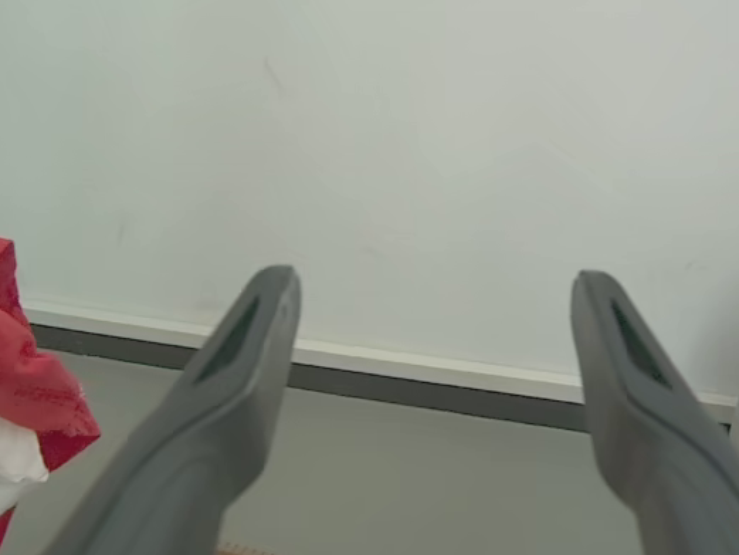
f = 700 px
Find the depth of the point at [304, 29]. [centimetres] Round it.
59 cm
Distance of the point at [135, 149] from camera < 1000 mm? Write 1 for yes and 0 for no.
1
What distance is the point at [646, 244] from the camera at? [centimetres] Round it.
59 cm
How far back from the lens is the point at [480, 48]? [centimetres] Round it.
54 cm
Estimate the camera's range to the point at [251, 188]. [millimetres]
693 mm
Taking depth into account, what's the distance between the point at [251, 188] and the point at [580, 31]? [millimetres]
349 mm
